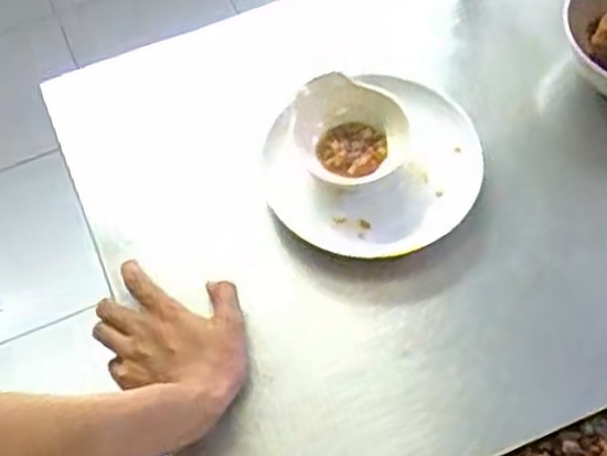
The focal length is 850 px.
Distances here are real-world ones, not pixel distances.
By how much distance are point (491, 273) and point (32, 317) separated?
1236mm

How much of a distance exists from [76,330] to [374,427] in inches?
47.63

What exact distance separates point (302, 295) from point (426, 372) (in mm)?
130

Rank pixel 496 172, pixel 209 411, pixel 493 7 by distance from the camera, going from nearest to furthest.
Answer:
1. pixel 209 411
2. pixel 496 172
3. pixel 493 7

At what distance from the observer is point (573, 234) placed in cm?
78.3

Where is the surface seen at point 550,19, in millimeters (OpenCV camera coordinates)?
(272, -230, 928)

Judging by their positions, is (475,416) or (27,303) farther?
(27,303)

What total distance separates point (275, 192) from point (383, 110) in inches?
4.94

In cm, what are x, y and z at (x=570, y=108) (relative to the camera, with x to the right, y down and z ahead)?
(27.9, -12.5, 87.7)

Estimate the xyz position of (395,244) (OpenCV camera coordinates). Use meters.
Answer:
(0.081, 0.015, 0.744)

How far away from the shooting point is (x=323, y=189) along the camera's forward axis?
0.776 meters

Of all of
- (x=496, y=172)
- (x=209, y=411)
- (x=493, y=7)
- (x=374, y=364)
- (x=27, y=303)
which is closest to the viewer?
(x=209, y=411)

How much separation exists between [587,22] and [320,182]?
30.2 centimetres

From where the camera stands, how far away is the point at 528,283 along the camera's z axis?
29.22 inches

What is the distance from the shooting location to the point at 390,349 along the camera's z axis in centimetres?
70.6

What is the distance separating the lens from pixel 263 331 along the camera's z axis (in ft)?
2.390

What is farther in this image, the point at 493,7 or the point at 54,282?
the point at 54,282

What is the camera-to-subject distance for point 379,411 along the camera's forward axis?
2.219ft

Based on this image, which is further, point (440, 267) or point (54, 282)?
point (54, 282)

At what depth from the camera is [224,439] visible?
0.688 meters

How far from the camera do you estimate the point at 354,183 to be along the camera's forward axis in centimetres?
77.4

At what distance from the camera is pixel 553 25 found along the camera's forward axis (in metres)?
0.924

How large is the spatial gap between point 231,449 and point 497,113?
0.455m
